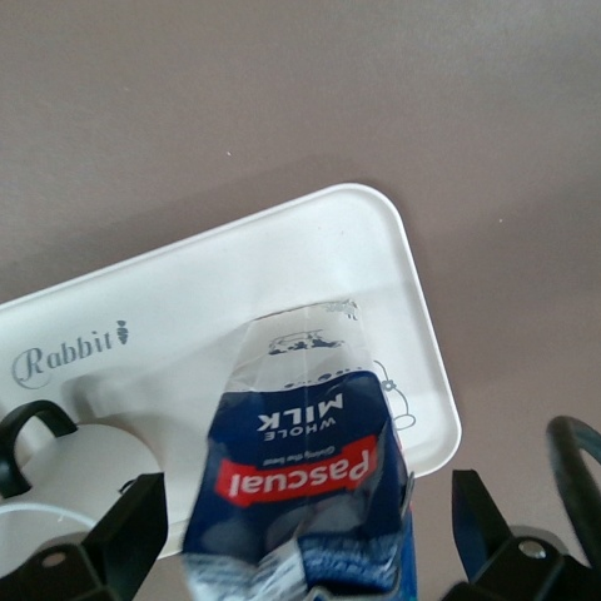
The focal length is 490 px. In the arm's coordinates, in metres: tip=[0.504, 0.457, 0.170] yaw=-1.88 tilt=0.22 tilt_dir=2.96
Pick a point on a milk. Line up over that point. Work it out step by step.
Milk: pixel (302, 465)
Where the gripper would land: (309, 478)
Gap right in the image ~ -0.002 m
Gap up in the image ~ 0.009 m
Image right, in the arm's axes = (cos(yaw), sin(yaw)) = (cos(-1.88), sin(-1.88)) = (-0.304, -0.953)
Image up, in the arm's axes = (-sin(yaw), cos(yaw)) = (0.953, -0.304)
Move = gap right * image right + gap up * image up = -0.002 * (-0.304, -0.953) + 0.009 * (0.953, -0.304) = (0.009, -0.001) m
New position = tip + move = (0.504, 0.457) + (0.009, -0.001) = (0.513, 0.456) m
Length of the move = sqrt(0.009**2 + (-0.001)**2) = 0.009 m
Lined up already (within 0.02 m)? 0.009 < 0.02, so yes
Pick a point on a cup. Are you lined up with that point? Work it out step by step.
Cup: pixel (64, 490)
Where the gripper would land: (309, 478)
Gap right in the image ~ -0.140 m
Gap up in the image ~ -0.074 m
Image right, in the arm's axes = (cos(yaw), sin(yaw)) = (cos(-1.88), sin(-1.88)) = (-0.304, -0.953)
Image up, in the arm's axes = (-sin(yaw), cos(yaw)) = (0.953, -0.304)
Move = gap right * image right + gap up * image up = -0.140 * (-0.304, -0.953) + (-0.074) * (0.953, -0.304) = (-0.028, 0.156) m
New position = tip + move = (0.504, 0.457) + (-0.028, 0.156) = (0.476, 0.613) m
Length of the move = sqrt((-0.028)**2 + 0.156**2) = 0.158 m
Lined up (within 0.02 m)? 0.158 >= 0.02, so no
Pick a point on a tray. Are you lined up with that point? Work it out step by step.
Tray: pixel (314, 251)
Where the gripper would land: (309, 478)
Gap right in the image ~ 0.002 m
Gap up in the image ~ 0.042 m
Image right, in the arm's axes = (cos(yaw), sin(yaw)) = (cos(-1.88), sin(-1.88)) = (-0.304, -0.953)
Image up, in the arm's axes = (-sin(yaw), cos(yaw)) = (0.953, -0.304)
Move = gap right * image right + gap up * image up = 0.002 * (-0.304, -0.953) + 0.042 * (0.953, -0.304) = (0.039, -0.015) m
New position = tip + move = (0.504, 0.457) + (0.039, -0.015) = (0.543, 0.442) m
Length of the move = sqrt(0.039**2 + (-0.015)**2) = 0.042 m
Lined up (within 0.02 m)? 0.042 >= 0.02, so no
